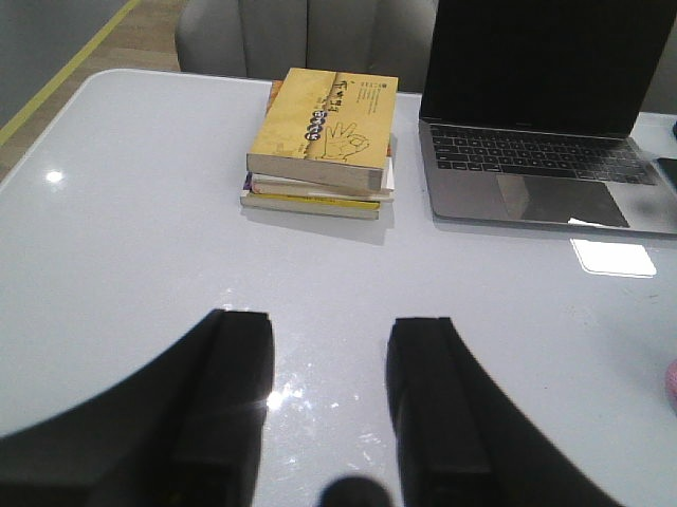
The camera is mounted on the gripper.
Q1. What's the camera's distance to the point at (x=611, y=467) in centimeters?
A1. 38.7

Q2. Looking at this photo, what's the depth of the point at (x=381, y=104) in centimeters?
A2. 62.8

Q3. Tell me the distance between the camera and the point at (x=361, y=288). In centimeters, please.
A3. 49.7

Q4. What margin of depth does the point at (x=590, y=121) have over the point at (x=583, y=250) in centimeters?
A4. 16.5

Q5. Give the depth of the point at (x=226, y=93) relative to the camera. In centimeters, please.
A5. 75.4

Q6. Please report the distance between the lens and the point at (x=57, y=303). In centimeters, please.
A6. 45.7

